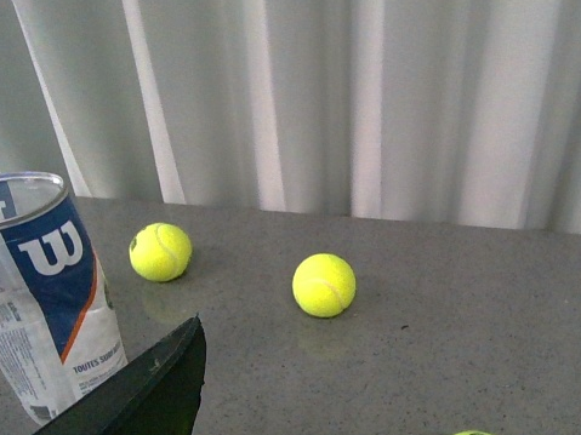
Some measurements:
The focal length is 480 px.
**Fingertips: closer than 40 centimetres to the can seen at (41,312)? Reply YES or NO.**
YES

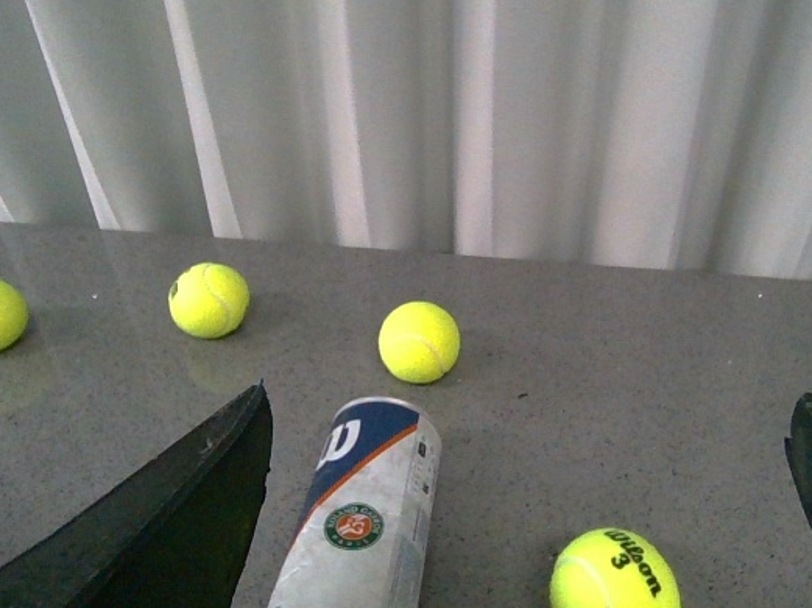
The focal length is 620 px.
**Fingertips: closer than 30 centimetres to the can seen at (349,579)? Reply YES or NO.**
YES

